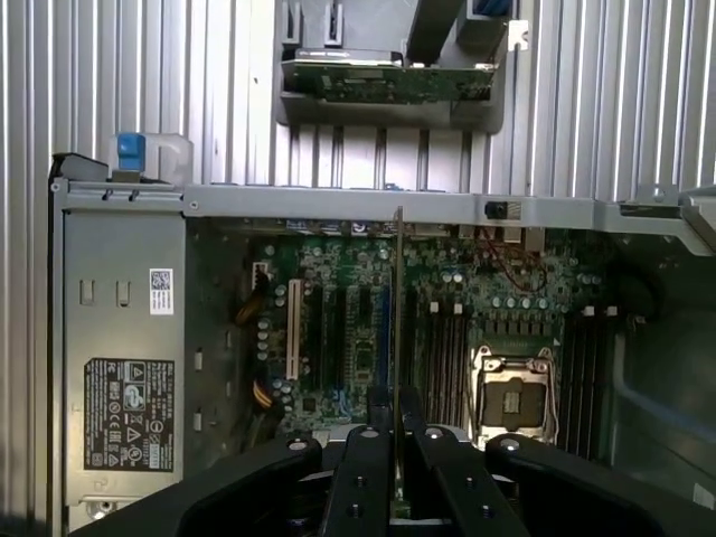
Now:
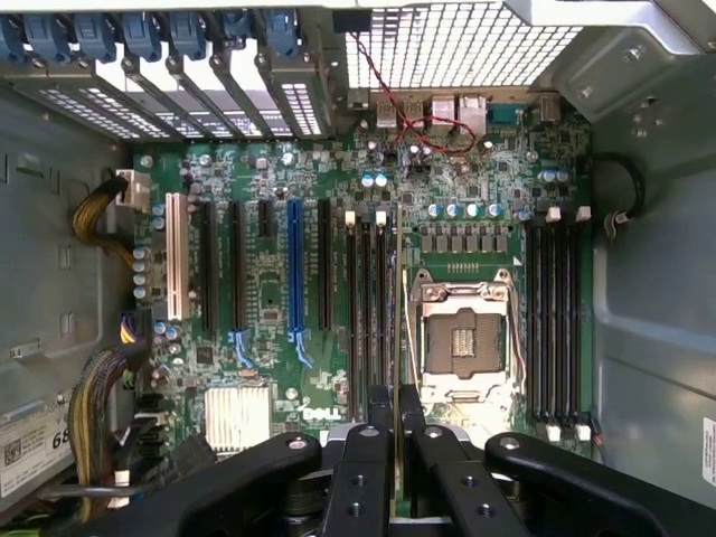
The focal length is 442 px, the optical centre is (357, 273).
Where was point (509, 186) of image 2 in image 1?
[554, 283]
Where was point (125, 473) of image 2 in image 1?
hidden
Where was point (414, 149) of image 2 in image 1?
[485, 255]
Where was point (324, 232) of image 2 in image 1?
[410, 313]
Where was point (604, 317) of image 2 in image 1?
[620, 389]
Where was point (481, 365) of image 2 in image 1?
[524, 420]
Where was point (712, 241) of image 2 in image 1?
[709, 365]
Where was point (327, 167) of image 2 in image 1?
[414, 262]
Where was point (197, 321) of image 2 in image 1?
[305, 378]
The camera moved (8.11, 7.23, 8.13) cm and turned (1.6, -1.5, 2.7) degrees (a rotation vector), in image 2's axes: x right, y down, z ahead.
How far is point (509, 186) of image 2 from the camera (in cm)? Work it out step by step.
In image 1: (554, 283)
Lens distortion: small
Corrected for the turn = (554, 283) rotated by (-1.6, 1.5, -2.7) degrees = (569, 286)
Parallax in y = 286 − 186 = 100 px
Pixels from centre = 286 − 273 = 13 px
Depth = (focal length × move down − pixels from centre × move ahead) / parallax = (442 × 7.23 − 13 × 8.13) / 100 = (3195.66 − 105.69) / 100 = 3089.97 / 100 = 30.9 cm
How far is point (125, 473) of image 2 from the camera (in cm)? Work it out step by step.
In image 1: hidden, so can't triangulate
Estimated depth ≈ 26.3 cm
